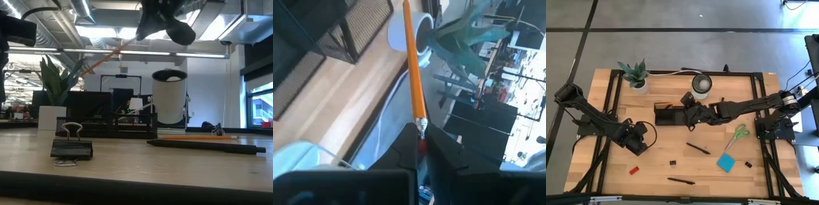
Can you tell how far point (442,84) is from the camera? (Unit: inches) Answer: 153.0
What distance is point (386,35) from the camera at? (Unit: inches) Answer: 16.7
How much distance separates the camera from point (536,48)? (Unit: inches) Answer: 136.3
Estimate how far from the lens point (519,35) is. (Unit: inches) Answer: 138.0
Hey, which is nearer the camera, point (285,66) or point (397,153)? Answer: point (397,153)
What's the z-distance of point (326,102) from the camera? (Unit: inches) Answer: 13.1
